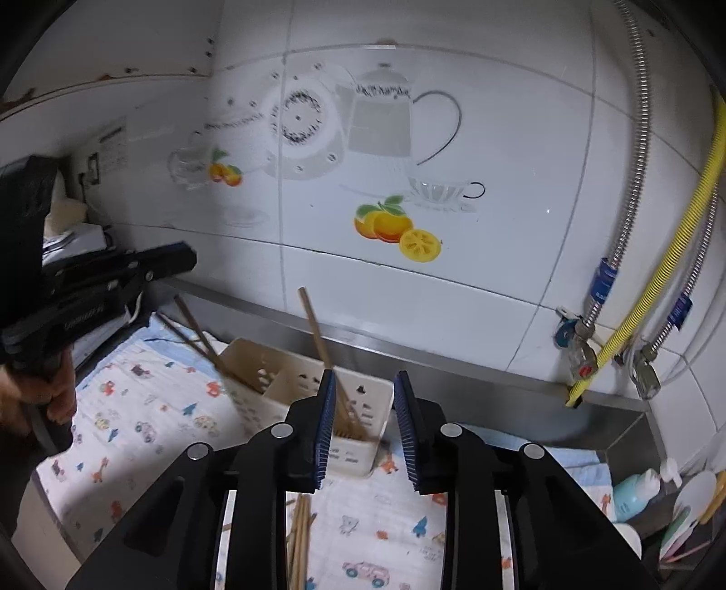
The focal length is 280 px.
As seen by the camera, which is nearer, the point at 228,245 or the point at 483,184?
the point at 483,184

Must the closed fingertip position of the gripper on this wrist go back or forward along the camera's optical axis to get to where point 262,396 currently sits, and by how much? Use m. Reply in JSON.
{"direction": "forward", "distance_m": 0.125}

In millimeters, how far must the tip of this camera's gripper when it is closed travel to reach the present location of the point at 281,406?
153

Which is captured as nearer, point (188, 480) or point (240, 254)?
point (188, 480)

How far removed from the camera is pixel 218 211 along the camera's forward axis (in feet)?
1.157

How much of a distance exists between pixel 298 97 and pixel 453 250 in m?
0.244

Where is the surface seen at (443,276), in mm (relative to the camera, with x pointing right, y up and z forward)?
(91, 36, 304)

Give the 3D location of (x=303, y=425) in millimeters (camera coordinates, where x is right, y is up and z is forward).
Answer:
(-18, -37, 81)

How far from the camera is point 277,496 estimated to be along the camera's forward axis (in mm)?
53

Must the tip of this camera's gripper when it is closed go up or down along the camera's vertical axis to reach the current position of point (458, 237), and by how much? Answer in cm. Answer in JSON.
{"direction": "up", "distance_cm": 11.2}

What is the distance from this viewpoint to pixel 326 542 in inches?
9.45

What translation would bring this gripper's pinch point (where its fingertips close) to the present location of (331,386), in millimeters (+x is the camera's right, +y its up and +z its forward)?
(-13, 6, -23)

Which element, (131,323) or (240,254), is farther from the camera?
(131,323)

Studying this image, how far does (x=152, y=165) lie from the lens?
34.0 centimetres

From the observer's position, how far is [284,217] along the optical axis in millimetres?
327

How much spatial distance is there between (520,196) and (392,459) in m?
0.357

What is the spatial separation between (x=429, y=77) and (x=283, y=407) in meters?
0.348

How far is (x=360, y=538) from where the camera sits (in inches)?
9.74

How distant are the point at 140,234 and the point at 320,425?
2.041ft

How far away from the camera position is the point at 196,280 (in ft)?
1.470

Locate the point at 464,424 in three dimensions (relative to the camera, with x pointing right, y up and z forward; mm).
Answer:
(157, -177, 381)

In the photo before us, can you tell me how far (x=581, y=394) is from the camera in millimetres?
300

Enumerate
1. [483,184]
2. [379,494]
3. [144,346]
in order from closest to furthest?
[483,184] < [379,494] < [144,346]

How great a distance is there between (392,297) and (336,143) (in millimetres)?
192

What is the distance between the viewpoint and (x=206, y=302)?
426 millimetres

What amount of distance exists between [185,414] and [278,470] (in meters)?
0.410

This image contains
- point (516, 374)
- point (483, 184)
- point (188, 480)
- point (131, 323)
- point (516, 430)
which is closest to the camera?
point (188, 480)
